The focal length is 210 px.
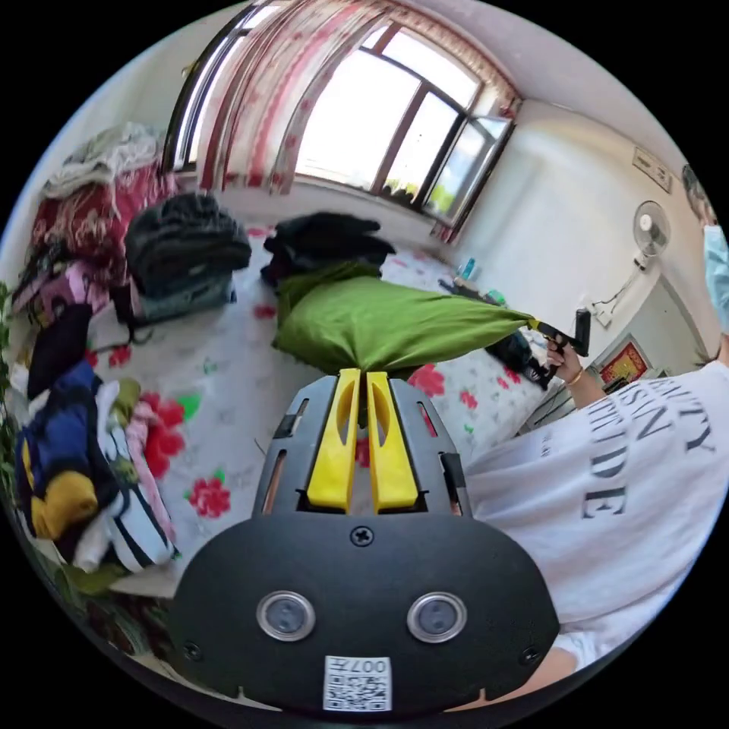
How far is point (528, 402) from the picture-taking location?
36.94 inches

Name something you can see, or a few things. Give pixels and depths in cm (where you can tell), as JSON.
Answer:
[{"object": "flowered bed", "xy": [220, 364], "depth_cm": 51.2}, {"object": "green vest", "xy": [380, 323]}]

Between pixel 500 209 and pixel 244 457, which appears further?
pixel 500 209

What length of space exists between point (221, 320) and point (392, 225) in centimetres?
215.4

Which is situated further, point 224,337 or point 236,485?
point 224,337

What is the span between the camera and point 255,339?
61.7cm

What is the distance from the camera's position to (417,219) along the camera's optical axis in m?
2.076

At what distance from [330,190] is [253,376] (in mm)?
1917

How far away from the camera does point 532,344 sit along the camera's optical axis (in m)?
1.165

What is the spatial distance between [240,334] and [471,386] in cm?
88.8

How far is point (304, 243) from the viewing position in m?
0.568

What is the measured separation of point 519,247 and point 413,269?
4.214 ft

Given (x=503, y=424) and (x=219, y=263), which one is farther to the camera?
(x=503, y=424)

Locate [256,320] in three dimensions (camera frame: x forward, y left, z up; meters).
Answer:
(0.676, 0.382, 0.175)

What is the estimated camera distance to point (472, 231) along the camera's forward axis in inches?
79.80

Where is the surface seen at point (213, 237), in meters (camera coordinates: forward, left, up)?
(0.440, 0.428, 0.373)

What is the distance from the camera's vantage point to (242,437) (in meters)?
0.417

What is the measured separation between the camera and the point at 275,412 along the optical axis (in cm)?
48.8
